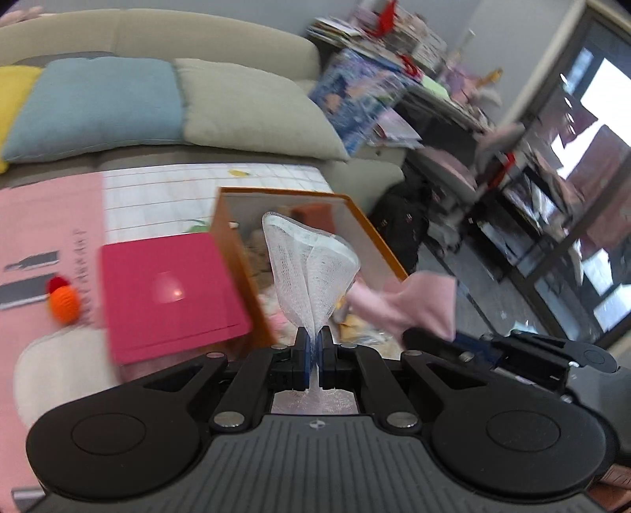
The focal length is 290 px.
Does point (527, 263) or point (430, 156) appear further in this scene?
point (527, 263)

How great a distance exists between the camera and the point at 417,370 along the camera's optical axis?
82 mm

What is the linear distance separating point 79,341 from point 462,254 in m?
1.87

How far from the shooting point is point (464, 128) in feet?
4.89

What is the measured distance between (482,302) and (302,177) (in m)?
1.27

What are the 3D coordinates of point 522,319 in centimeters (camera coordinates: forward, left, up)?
(153.9, -132.7, -35.8)

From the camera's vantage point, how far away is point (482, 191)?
54.44 inches

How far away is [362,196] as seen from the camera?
96.5 centimetres

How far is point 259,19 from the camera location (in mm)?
1034

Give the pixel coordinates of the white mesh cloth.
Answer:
[312,268]

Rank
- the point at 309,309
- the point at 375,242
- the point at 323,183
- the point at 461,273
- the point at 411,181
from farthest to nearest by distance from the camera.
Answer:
1. the point at 461,273
2. the point at 411,181
3. the point at 323,183
4. the point at 375,242
5. the point at 309,309

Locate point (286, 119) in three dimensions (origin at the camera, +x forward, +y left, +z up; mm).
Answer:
(638, 75, 345)

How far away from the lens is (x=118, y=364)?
0.531ft

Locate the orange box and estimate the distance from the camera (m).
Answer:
(375, 233), 0.414 m

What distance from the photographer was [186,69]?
0.60 meters

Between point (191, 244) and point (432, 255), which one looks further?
point (432, 255)

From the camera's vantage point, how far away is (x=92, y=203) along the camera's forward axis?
1.199 ft

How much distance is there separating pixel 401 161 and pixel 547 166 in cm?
104.3

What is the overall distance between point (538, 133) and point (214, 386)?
8.233 ft
